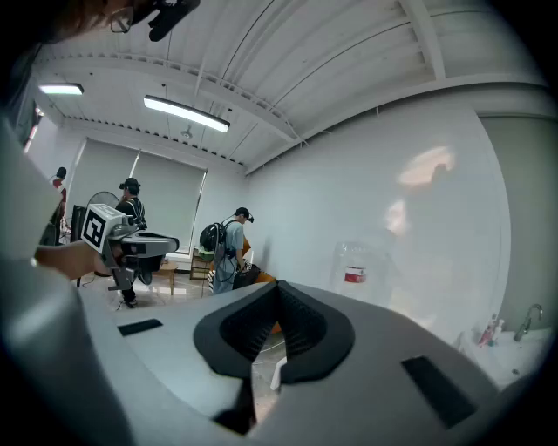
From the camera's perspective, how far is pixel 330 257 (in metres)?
1.22

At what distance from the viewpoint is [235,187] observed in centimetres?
324.1

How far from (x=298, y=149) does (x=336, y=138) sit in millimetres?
689

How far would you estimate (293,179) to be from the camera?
6.238 feet

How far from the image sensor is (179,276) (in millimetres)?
2350

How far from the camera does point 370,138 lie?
3.352ft

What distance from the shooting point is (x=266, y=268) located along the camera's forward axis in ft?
6.70

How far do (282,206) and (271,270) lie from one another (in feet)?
3.30

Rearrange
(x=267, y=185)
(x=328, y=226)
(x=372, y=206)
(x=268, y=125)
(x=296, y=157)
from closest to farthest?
(x=372, y=206) < (x=328, y=226) < (x=268, y=125) < (x=296, y=157) < (x=267, y=185)

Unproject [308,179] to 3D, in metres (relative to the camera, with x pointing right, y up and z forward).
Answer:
(0.364, 0.526, 1.658)

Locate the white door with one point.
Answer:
[276,374]

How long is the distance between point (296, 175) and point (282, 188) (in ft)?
1.10

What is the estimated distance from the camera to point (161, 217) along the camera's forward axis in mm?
2413

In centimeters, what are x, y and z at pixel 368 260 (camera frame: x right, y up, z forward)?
(55.8, -26.0, 72.4)

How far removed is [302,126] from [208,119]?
1.23 meters

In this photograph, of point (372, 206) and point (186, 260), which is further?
point (186, 260)

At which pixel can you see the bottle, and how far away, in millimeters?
(355, 260), 738 millimeters

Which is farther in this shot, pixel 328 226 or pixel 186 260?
pixel 186 260

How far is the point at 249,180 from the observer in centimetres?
336.3
